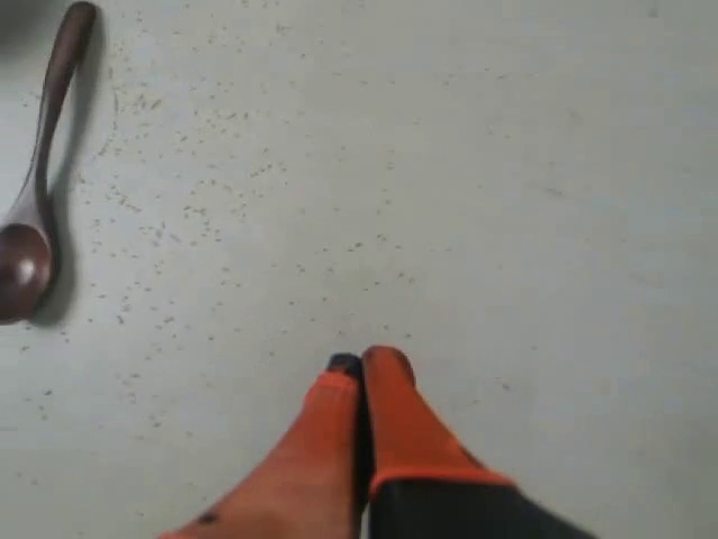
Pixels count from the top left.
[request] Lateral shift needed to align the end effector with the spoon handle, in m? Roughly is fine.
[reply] left: 0.15 m
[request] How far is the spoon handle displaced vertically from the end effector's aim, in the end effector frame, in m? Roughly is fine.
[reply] up: 0.08 m
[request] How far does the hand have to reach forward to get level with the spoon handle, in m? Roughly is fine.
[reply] 0.22 m
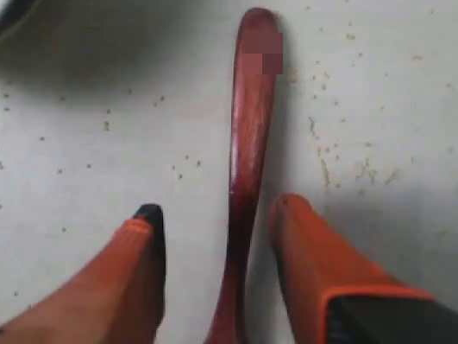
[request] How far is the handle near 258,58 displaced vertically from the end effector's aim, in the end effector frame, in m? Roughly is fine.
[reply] up: 0.04 m
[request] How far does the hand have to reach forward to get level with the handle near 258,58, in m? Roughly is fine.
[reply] 0.04 m
